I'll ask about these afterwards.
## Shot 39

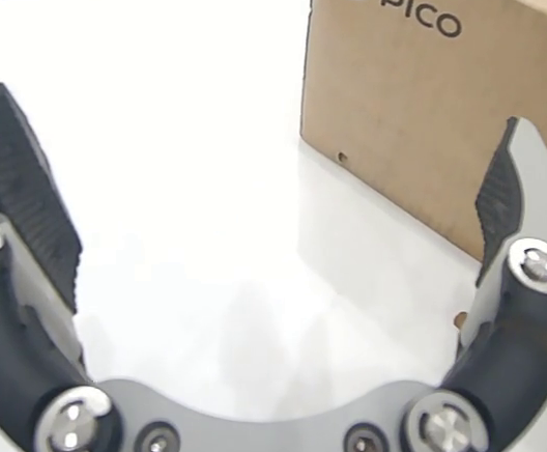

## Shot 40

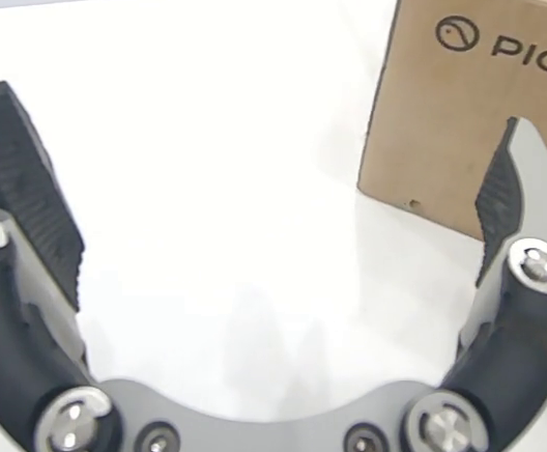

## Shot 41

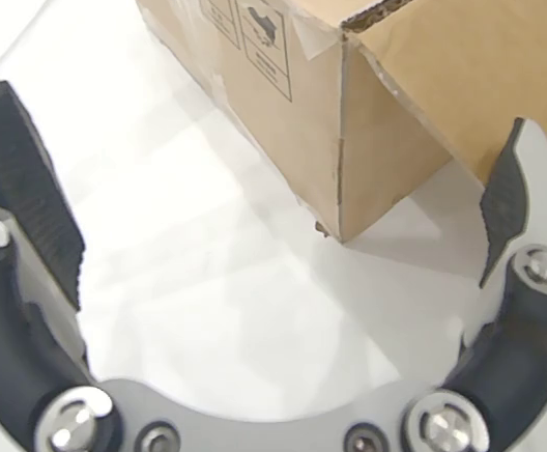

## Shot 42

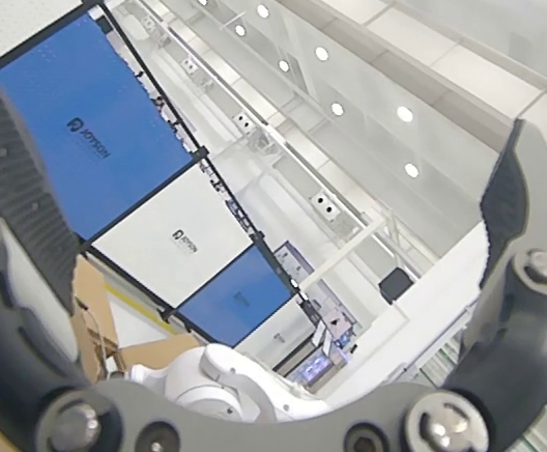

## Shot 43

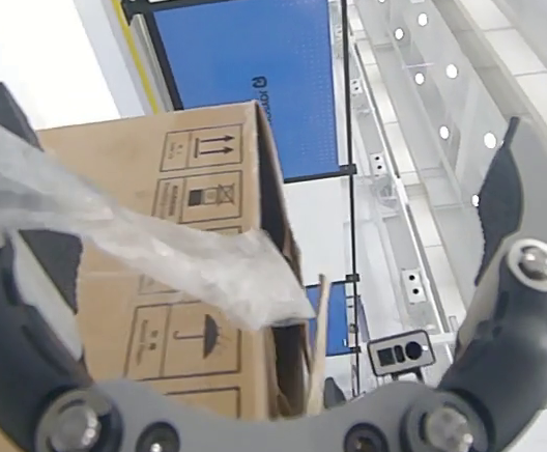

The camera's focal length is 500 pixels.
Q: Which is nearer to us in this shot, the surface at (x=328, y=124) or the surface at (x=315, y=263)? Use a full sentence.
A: Looking at the surface at (x=328, y=124) and the surface at (x=315, y=263), the camera sits closer to the surface at (x=328, y=124).
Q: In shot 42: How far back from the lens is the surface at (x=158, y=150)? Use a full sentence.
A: Along the camera's viewing axis, the surface at (x=158, y=150) is 3.336m out.
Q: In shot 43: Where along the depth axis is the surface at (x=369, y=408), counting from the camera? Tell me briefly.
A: The surface at (x=369, y=408) lies at roughly 0.070m from the camera.
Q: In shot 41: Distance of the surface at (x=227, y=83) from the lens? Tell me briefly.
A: The depth of the surface at (x=227, y=83) is 0.264m.
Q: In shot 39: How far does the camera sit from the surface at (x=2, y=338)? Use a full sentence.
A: The distance from the camera to the surface at (x=2, y=338) is 0.076m.
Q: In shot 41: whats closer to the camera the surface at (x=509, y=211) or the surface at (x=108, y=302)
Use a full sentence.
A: Of the surface at (x=509, y=211) and the surface at (x=108, y=302), the shallower in depth is the surface at (x=509, y=211).
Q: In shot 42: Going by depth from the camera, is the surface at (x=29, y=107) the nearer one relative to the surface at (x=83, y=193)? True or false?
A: true
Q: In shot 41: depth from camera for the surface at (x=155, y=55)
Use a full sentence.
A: The photo places the surface at (x=155, y=55) at a depth of 0.352m.
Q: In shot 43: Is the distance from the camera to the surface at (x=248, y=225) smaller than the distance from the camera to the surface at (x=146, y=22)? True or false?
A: true
